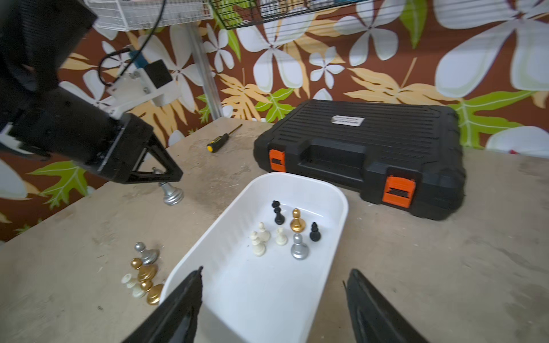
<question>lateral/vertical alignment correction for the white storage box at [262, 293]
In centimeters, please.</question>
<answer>1.6 left / 16.1 down</answer>
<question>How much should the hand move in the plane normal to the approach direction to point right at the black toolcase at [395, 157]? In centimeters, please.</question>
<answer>19.1 right / 3.1 down</answer>
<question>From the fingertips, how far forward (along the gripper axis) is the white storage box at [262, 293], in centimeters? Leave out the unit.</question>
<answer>9.8</answer>
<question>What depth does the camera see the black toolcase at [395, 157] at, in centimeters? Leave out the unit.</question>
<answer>30.5</answer>
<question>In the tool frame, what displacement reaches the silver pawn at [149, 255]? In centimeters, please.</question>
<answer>20.5 left / 17.0 down / 16.2 forward</answer>
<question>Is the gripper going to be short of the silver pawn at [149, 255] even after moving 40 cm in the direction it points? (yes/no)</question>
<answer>No</answer>
